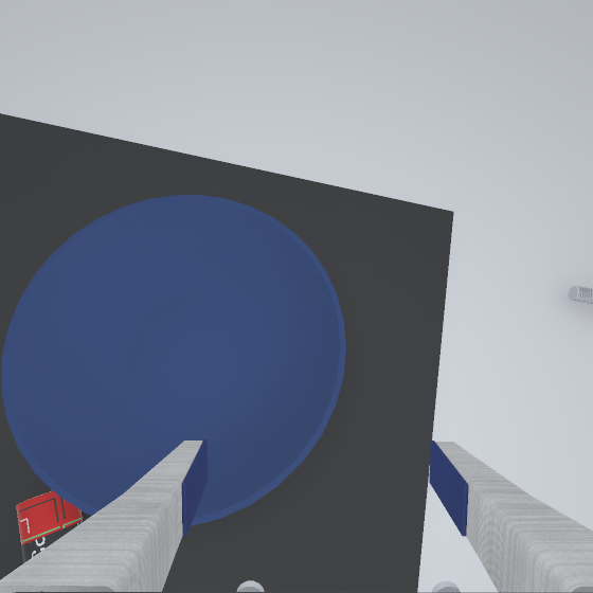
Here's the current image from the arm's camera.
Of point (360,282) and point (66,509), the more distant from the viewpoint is point (360,282).
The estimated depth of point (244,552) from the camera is 21.0 cm.
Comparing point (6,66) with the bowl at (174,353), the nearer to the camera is the bowl at (174,353).
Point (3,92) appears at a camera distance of 30.2 cm.
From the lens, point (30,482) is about 21.6 cm away.
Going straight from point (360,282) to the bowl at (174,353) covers 12.6 cm.
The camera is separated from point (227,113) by 30.6 cm.
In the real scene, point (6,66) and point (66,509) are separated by 32.4 cm, point to point.
